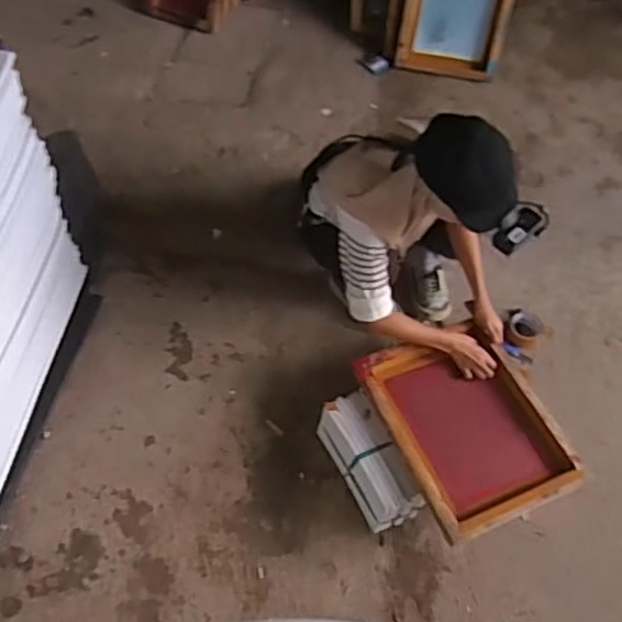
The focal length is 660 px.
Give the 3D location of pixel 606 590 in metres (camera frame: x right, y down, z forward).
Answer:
(0.614, 0.582, 1.381)

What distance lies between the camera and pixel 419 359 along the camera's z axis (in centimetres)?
153.2

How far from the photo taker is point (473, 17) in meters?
2.101

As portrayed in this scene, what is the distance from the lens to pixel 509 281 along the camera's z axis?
1.849 metres

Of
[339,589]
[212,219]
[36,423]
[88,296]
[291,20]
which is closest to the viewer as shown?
[339,589]

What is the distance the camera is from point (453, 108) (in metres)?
2.102

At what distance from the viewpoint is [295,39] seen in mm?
2278

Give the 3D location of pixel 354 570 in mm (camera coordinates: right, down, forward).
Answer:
(91, 547, 1396)

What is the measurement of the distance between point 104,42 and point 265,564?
1802 millimetres

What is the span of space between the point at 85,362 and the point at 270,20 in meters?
1.405

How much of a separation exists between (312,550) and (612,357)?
0.907 meters

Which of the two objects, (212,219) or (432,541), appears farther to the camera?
(212,219)

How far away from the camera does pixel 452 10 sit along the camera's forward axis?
2125 mm

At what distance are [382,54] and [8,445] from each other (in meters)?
1.650

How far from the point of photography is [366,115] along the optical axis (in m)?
2.065

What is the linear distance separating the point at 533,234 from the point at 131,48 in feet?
5.369

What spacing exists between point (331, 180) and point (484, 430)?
2.126ft

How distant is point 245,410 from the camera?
1596 mm

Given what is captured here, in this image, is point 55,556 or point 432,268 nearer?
point 55,556

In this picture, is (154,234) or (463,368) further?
(154,234)

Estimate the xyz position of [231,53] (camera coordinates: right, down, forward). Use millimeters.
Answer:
(-270, -872, 2244)

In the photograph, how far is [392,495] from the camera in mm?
1364

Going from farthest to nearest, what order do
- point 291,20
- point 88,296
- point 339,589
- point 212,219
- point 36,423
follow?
point 291,20 > point 212,219 > point 88,296 > point 36,423 > point 339,589
